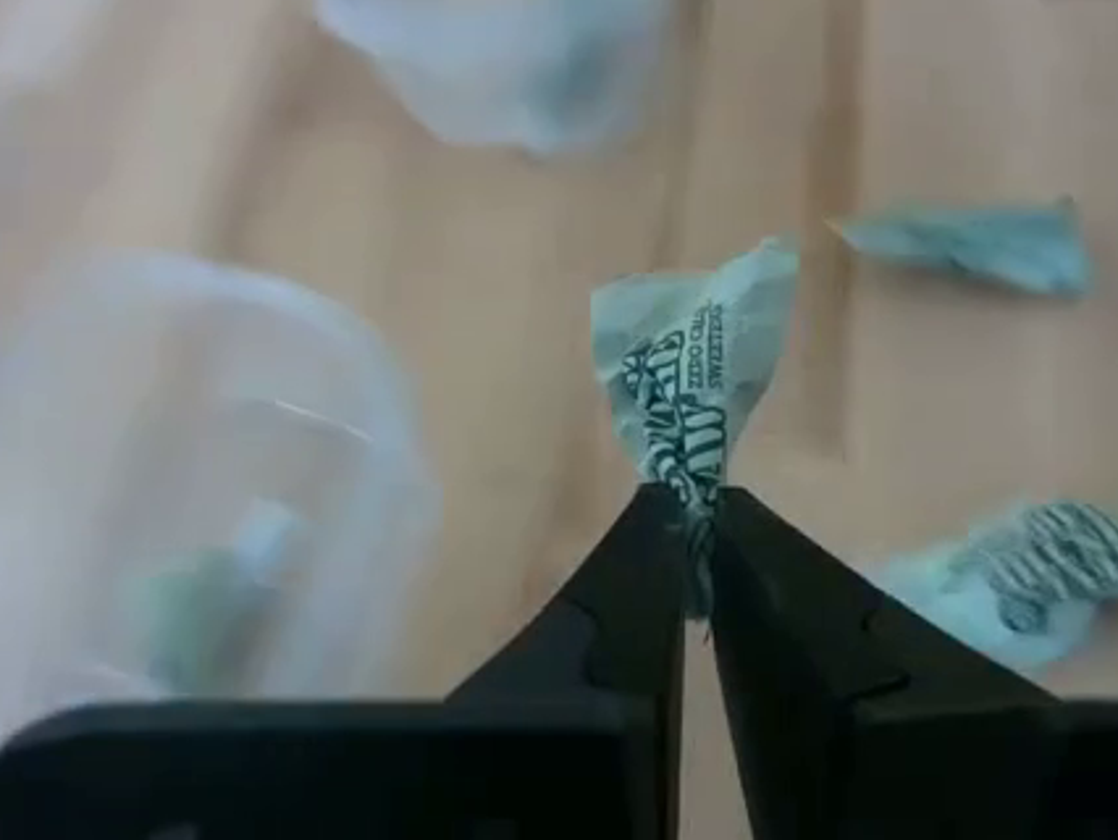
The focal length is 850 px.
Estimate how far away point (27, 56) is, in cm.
29.1
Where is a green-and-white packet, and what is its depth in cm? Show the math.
Location: (1011, 586)
Endpoints: (1026, 504), (1073, 649)
Apparent size = √((1073 − 1026)² + (649 − 504)²) = 152 px
True size ≈ 2.6 cm
Distance = focal length × true size ÷ apparent size = 850 × 2.6 ÷ 152 = 14.5 cm
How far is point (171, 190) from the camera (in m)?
0.250
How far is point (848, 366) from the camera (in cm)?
18.8
